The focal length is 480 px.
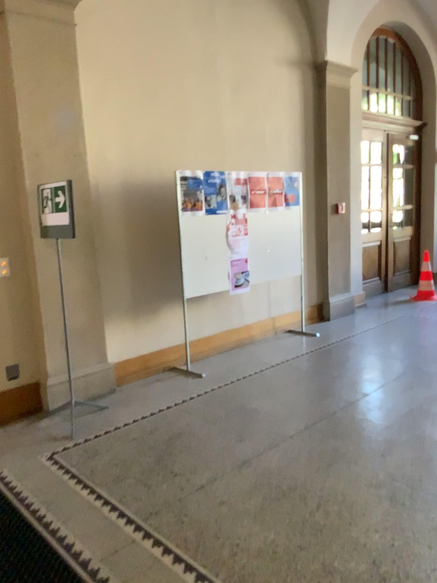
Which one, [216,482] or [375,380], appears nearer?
[216,482]

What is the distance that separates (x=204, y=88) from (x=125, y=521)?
4003 millimetres

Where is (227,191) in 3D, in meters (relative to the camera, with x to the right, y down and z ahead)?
(0.10, -0.94, 4.86)

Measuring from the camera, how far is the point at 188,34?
185 inches

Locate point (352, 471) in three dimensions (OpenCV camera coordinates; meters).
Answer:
(0.79, 1.08, 2.80)

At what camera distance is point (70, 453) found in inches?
125

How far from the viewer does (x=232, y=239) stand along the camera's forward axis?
193 inches

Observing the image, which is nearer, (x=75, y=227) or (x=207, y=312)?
(x=75, y=227)

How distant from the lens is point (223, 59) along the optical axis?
4.94 metres

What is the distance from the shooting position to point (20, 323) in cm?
384

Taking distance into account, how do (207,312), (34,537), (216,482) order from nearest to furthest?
1. (34,537)
2. (216,482)
3. (207,312)

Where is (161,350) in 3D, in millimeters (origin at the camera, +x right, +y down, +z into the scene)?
(-554, 650, 4773)

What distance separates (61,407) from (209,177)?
249cm

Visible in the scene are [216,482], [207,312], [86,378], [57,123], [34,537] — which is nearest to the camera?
[34,537]

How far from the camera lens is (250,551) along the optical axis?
2.19 meters

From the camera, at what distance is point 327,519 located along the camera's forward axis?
2.39 metres

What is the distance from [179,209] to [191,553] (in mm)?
3017

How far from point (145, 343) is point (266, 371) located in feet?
3.90

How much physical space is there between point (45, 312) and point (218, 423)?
1.63 meters

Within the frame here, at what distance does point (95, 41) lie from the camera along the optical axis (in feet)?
13.3

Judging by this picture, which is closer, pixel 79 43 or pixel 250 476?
pixel 250 476

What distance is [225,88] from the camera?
497 centimetres

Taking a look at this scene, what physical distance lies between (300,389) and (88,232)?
87.4 inches
